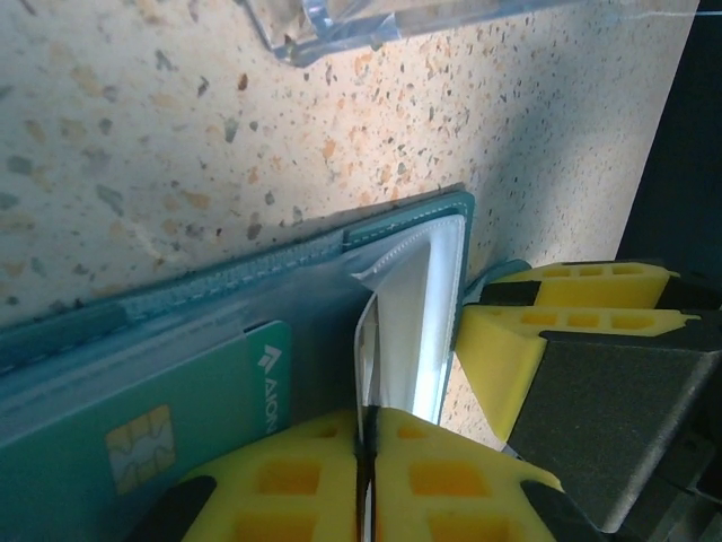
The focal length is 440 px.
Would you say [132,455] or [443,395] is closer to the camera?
[132,455]

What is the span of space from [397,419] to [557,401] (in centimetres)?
5.8

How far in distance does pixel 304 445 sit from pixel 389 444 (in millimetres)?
14

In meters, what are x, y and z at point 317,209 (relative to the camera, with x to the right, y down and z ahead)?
(-0.008, -0.012, 0.084)

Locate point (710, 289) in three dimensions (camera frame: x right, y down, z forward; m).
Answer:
(0.111, 0.006, 0.137)

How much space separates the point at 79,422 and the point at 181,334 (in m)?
0.017

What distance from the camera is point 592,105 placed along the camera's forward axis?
0.215 meters

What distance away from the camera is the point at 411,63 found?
0.305ft

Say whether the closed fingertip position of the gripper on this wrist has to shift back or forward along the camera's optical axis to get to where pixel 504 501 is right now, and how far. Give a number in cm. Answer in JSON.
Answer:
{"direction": "back", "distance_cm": 3.7}

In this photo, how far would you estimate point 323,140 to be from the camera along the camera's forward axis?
80mm

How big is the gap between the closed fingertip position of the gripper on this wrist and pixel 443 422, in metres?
0.103

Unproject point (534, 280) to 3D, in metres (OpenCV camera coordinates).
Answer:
(0.063, 0.004, 0.159)

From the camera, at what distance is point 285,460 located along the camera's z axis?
69 mm

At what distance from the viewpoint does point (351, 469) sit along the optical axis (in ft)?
0.213

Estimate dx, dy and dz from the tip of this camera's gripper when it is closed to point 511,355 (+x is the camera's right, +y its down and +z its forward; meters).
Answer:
(0.041, -0.010, 0.030)

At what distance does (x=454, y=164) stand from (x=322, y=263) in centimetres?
5.5

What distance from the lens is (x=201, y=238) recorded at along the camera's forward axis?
0.218 feet

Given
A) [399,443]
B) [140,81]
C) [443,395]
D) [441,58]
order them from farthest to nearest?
1. [443,395]
2. [441,58]
3. [399,443]
4. [140,81]

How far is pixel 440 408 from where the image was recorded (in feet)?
0.526

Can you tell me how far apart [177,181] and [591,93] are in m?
0.211

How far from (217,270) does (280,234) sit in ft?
0.046

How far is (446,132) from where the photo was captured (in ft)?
0.372

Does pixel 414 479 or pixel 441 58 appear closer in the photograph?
pixel 414 479

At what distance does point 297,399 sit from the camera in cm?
9.1

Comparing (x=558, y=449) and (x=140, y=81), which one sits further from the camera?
(x=558, y=449)

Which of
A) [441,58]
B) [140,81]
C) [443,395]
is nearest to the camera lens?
[140,81]

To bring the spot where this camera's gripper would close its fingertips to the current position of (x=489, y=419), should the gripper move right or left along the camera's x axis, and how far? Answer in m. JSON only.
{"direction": "right", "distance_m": 0.038}
